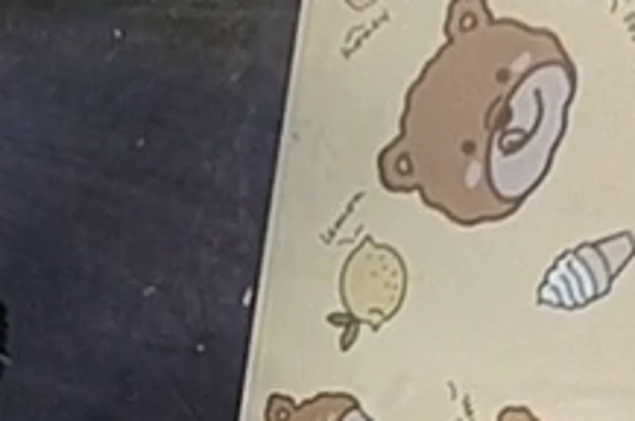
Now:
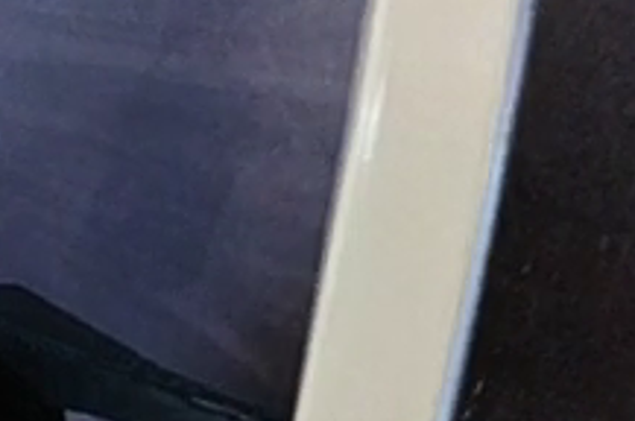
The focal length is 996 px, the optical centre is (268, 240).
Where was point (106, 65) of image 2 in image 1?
out of view
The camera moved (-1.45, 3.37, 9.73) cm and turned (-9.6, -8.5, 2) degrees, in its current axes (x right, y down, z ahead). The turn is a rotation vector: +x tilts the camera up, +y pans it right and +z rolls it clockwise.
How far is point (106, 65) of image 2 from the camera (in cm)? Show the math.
In image 1: out of view, so can't triangulate
Estimated depth ≈ 27.9 cm
